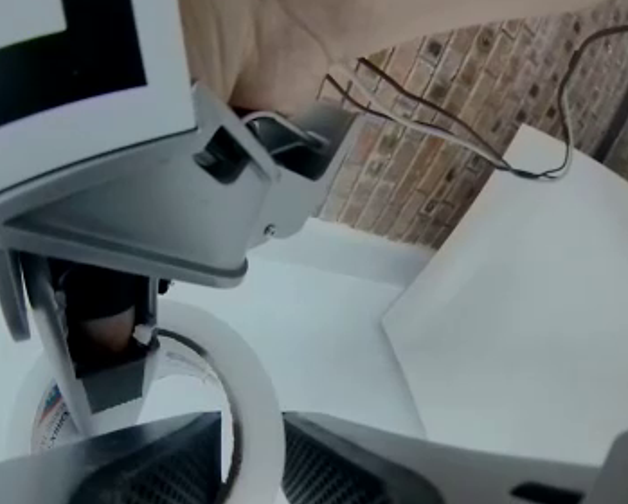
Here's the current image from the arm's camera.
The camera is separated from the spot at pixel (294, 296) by 724 mm.
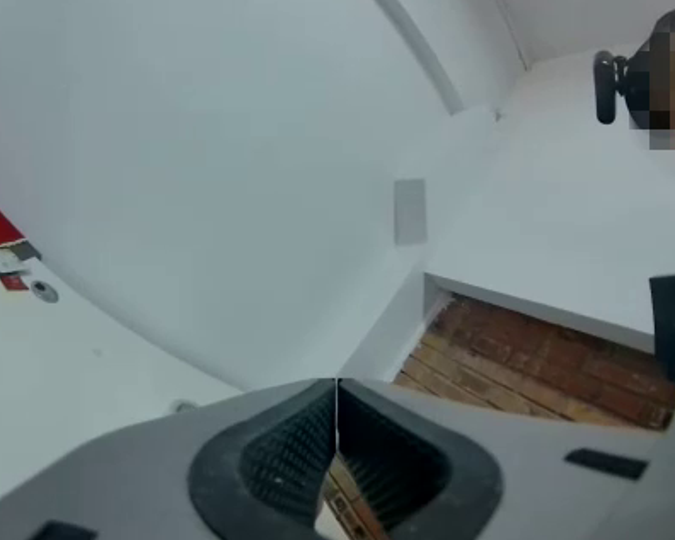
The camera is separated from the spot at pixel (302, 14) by 626 mm.
